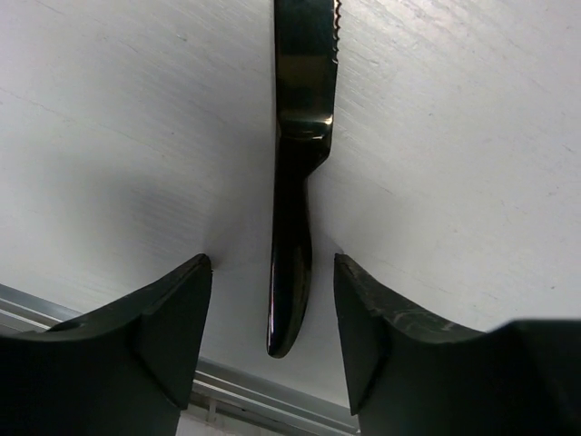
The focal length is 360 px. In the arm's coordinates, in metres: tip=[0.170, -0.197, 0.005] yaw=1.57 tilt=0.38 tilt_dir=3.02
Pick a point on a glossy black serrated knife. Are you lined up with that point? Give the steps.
Glossy black serrated knife: at (305, 23)
Where the gripper would land: (270, 261)
Gap right in the picture ≈ 0.011 m
Gap up in the picture ≈ 0.087 m
Picture right, in the arm's axes = (cos(yaw), sin(yaw)) = (cos(1.57), sin(1.57)) = (0.001, 1.000)
Picture up, in the arm's axes = (-sin(yaw), cos(yaw)) = (-1.000, 0.001)
Move = gap right × picture right + gap up × picture up = 0.011 × (0.001, 1.000) + 0.087 × (-1.000, 0.001) = (-0.087, 0.011) m
New position = tip + move = (0.170, -0.197) + (-0.087, 0.011) = (0.083, -0.186) m
Distance to move = √((-0.087)² + 0.011²) = 0.088 m
Lined up (within 0.02 m)? 0.088 ≥ 0.02, so no
